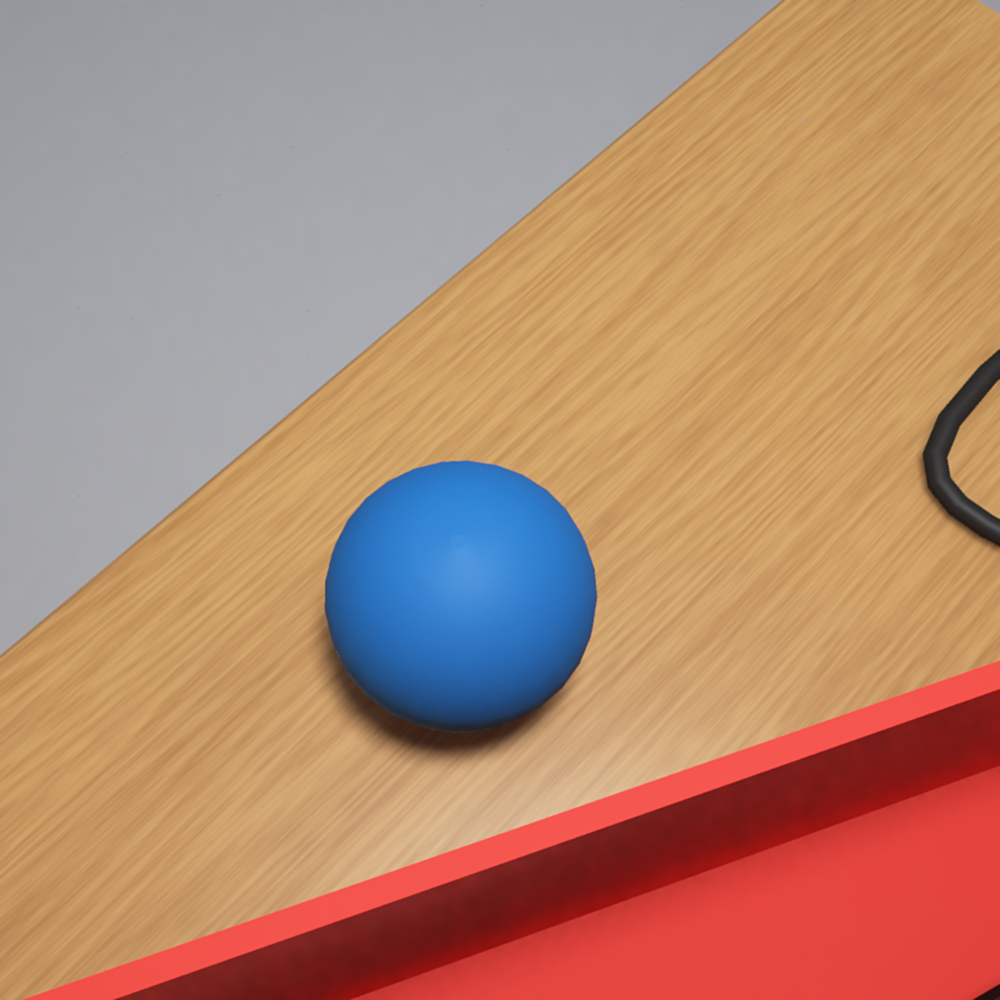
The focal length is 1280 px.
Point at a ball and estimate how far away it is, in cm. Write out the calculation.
Position in the image: (460, 596)
Edges: (339, 657), (581, 535)
Apparent size = sqrt((581 - 339)^2 + (657 - 535)^2) = 271 px
Actual size ≈ 6.4 cm
Distance = focal length * actual size / apparent size = 1280 * 6.4 / 271 = 30.2 cm
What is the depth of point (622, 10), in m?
1.450
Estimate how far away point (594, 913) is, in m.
0.314
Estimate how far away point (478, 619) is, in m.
0.283
